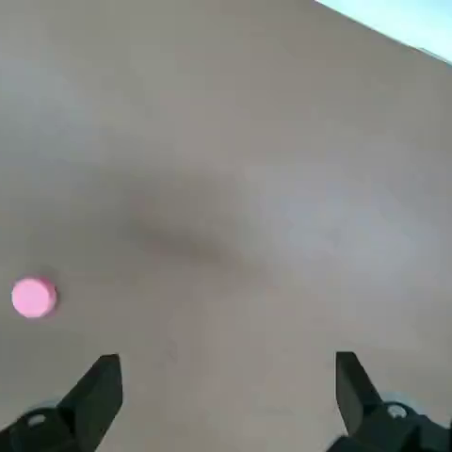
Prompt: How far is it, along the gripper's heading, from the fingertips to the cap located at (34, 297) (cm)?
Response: 21.3 centimeters

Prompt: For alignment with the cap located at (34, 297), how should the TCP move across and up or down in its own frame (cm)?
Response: left by 21.6 centimeters, then down by 4.2 centimeters

